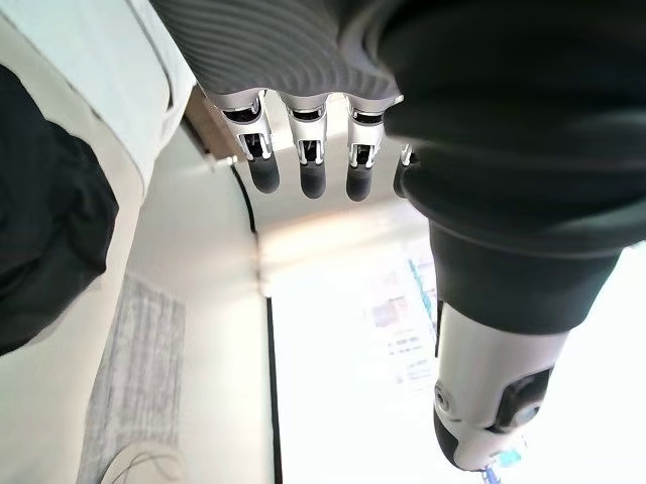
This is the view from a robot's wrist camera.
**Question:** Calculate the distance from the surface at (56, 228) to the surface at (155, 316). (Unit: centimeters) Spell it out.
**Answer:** ninety-seven centimetres

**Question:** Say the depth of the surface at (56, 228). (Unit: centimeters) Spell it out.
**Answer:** thirty-five centimetres

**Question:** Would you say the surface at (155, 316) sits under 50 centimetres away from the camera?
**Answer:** nope

